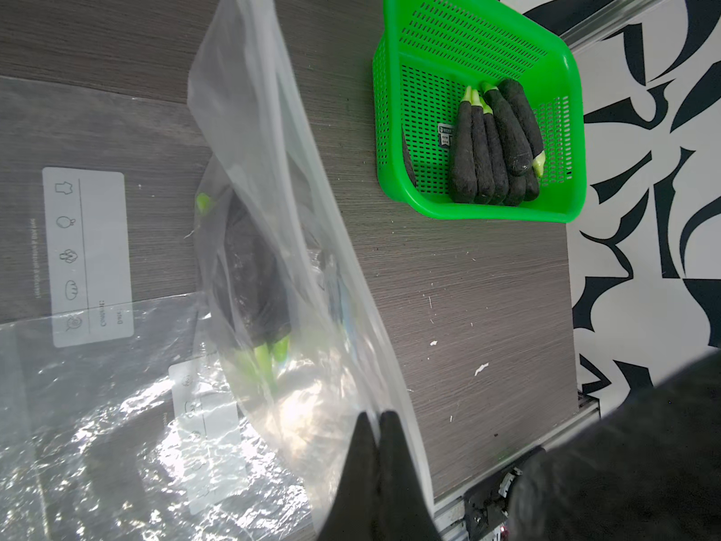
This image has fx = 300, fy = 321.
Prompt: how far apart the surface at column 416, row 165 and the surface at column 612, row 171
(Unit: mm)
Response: 456 mm

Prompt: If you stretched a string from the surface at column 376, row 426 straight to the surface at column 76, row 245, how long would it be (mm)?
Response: 308 mm

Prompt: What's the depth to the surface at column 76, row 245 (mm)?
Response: 265 mm

